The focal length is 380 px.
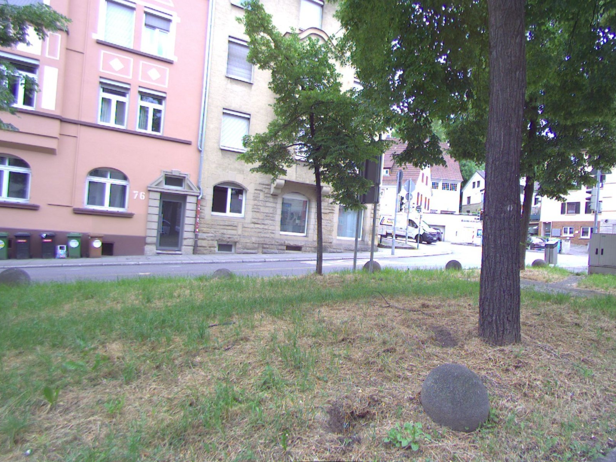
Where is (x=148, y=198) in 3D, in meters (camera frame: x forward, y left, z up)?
(16.39, 6.65, 1.30)

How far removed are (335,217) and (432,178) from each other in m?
46.3

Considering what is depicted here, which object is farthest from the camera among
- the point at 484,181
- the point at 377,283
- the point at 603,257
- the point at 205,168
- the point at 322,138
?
the point at 205,168

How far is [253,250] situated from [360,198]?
9606 millimetres

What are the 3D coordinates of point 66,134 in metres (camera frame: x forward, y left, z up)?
(15.04, 9.11, 3.52)

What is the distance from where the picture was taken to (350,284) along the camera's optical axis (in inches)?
230

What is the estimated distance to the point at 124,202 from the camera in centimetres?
1596

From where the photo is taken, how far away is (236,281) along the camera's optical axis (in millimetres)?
5770

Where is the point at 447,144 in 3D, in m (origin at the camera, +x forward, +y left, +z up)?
(6.07, -2.29, 1.35)

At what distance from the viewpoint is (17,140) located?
14366 mm

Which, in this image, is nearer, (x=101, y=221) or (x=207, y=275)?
(x=207, y=275)

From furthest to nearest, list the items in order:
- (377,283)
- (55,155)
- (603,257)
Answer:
(55,155) > (603,257) > (377,283)

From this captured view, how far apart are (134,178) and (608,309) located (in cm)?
1612

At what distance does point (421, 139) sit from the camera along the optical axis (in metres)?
5.67

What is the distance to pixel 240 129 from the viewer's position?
26.0 feet

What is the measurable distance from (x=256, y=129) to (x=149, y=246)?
10462 millimetres

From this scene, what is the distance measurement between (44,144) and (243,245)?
8.38 metres

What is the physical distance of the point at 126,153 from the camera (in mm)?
15941

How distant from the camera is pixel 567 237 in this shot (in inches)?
1847

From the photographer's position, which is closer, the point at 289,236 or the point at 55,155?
the point at 55,155

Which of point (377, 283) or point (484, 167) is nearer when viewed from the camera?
point (484, 167)

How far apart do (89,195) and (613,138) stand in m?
18.1

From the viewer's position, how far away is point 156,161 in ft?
53.8
